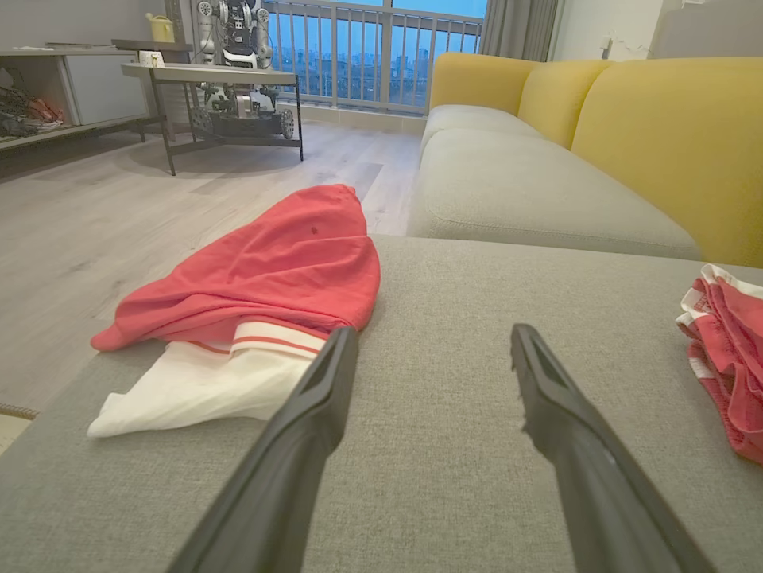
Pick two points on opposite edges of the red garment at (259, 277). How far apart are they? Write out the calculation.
True size ≈ 20.8 cm
Opposite edges: (115, 315), (374, 248)
Size in the image = √((374 − 115)² + (315 − 248)²) = 268 px
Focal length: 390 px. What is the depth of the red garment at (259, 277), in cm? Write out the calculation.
Depth = focal length × true size ÷ size in the image = 390 × 20.8 ÷ 268 = 30.3 cm
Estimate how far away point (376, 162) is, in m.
2.324
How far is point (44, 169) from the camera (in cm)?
175.8
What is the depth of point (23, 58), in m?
1.682
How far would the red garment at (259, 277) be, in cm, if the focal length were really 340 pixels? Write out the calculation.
Depth = focal length × true size ÷ size in the image = 340 × 20.8 ÷ 268 = 26.4 cm
